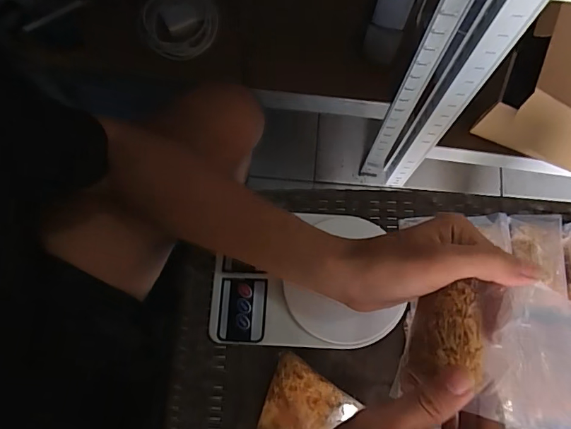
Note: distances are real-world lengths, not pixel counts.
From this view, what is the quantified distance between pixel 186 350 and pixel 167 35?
1.496 ft

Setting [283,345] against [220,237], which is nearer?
[220,237]

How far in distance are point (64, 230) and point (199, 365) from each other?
0.19m

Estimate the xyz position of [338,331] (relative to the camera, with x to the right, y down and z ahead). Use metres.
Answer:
(0.048, 0.107, 0.401)

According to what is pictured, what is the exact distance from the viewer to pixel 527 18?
432 mm

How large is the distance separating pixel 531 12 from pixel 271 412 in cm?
44.9

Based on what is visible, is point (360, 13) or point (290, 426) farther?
point (360, 13)

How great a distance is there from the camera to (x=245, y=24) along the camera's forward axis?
872 millimetres

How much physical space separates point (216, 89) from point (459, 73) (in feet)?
0.99

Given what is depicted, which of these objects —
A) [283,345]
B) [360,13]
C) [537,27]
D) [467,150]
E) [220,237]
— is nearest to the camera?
[220,237]

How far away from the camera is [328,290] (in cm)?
31.8

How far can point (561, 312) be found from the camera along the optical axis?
0.42 metres

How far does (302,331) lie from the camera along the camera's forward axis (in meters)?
0.41

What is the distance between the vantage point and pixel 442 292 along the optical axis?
287 millimetres

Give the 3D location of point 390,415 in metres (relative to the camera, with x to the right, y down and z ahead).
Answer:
(0.057, 0.109, 0.236)

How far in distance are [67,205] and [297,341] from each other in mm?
260

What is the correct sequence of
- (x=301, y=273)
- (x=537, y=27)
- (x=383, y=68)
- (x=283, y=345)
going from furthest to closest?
(x=383, y=68)
(x=537, y=27)
(x=283, y=345)
(x=301, y=273)

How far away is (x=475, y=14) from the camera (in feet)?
1.56

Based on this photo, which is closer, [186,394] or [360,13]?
[186,394]

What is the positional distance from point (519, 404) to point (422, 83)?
0.40 meters

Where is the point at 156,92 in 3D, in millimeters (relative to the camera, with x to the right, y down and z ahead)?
(-190, -178, 664)

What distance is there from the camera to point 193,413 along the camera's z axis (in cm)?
41.2

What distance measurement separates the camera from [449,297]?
284 millimetres
